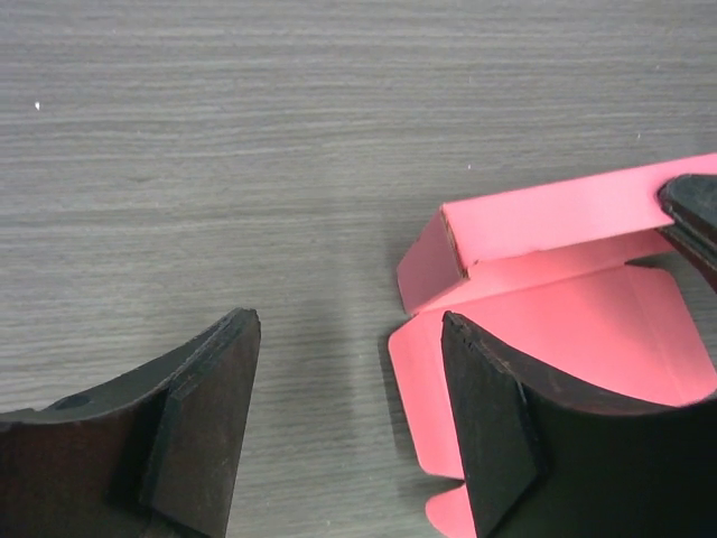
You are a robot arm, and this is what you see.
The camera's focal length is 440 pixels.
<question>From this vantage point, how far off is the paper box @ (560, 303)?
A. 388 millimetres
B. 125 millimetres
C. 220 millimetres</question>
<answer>C</answer>
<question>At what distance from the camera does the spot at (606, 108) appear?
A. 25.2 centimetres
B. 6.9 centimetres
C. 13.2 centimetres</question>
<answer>A</answer>
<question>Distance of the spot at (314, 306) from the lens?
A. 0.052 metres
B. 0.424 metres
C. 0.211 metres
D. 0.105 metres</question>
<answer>C</answer>
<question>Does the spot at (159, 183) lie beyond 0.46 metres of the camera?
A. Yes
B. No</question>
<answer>B</answer>
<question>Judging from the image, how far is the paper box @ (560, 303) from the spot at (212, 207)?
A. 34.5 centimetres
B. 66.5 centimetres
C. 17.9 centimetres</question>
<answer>C</answer>
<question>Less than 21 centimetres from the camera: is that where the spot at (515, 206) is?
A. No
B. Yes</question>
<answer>B</answer>
